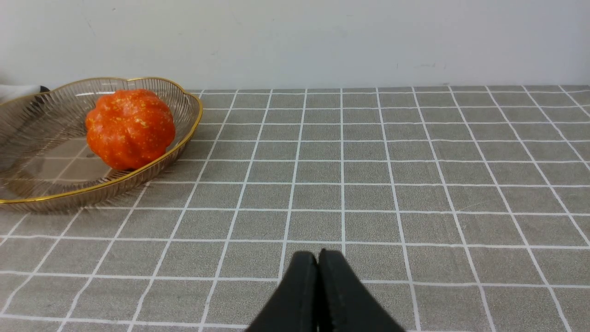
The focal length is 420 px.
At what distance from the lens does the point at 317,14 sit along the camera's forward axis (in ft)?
1.67

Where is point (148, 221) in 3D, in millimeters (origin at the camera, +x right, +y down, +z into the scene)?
(-133, 41, 360)

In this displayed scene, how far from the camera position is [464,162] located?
1.356 ft

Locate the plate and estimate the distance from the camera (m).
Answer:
(42, 139), 0.478 m

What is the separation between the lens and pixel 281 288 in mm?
92

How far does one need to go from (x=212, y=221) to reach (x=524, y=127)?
350mm

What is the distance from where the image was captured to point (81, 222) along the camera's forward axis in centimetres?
36.3

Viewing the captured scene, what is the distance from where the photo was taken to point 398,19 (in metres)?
0.51

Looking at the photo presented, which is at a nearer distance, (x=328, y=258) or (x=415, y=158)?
(x=328, y=258)

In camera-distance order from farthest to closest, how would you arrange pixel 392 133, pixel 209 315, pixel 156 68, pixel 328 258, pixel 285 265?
pixel 156 68 > pixel 392 133 > pixel 285 265 > pixel 209 315 > pixel 328 258

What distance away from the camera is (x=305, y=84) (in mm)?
571

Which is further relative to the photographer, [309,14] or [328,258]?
[309,14]

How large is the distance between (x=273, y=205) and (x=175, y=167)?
0.404 ft

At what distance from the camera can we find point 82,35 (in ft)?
1.79

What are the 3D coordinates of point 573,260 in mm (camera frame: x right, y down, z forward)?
(197, 63, 306)

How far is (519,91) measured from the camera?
535 millimetres

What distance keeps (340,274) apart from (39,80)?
64.6 centimetres

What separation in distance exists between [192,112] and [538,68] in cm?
43.3
